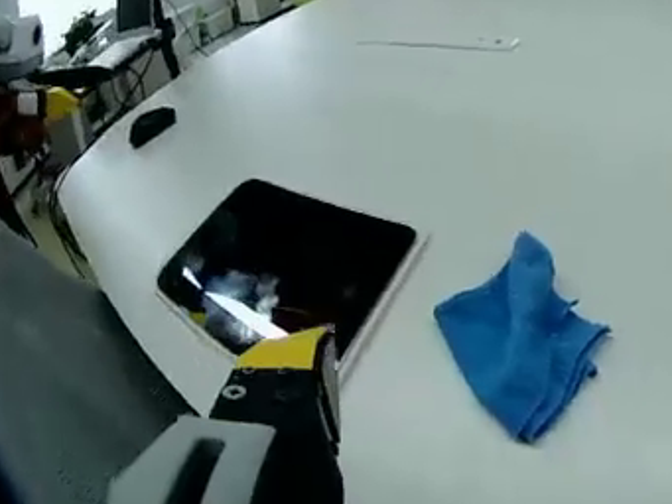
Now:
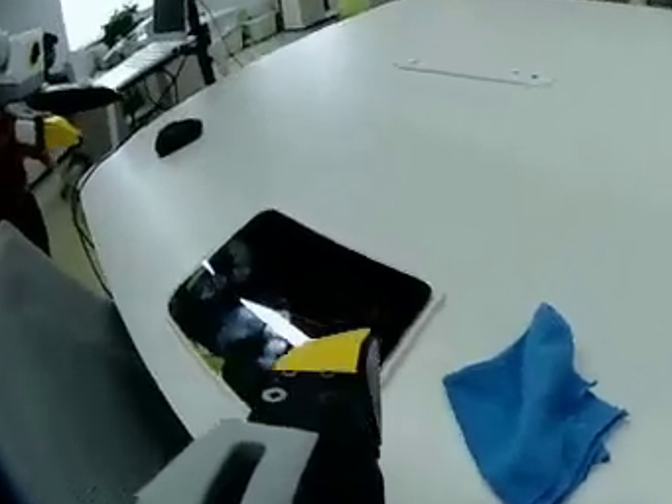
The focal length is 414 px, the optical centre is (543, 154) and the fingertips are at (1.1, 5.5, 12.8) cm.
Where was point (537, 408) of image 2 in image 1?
[525, 323]
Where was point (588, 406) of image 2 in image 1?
[570, 325]
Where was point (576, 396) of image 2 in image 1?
[558, 316]
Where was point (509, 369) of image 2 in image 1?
[494, 295]
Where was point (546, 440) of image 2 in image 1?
[536, 355]
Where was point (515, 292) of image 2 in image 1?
[493, 227]
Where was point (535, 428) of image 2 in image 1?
[524, 343]
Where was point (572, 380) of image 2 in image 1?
[553, 302]
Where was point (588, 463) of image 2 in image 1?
[577, 378]
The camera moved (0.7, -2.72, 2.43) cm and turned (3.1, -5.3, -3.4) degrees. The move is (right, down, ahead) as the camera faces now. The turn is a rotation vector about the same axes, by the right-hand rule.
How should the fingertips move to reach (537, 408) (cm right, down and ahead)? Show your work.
Match in image 1: (525, 323)
Lens distortion: too large to triangulate
Estimated depth ≈ 18.9 cm
Right of the camera ≈ -0.4 cm
Down from the camera ≈ 13.4 cm
Offset = (right, down, depth) - fingertips = (-0.4, 13.4, 18.9) - (1.1, 5.5, 12.8) = (-1.5, 7.9, 6.1) cm
Between the fingers? no
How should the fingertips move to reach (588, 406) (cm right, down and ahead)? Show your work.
Match in image 1: (570, 325)
Lens distortion: too large to triangulate
Estimated depth ≈ 20.3 cm
Right of the camera ≈ 2.5 cm
Down from the camera ≈ 14.3 cm
Offset = (right, down, depth) - fingertips = (2.5, 14.3, 20.3) - (1.1, 5.5, 12.8) = (1.4, 8.8, 7.5) cm
Between the fingers? no
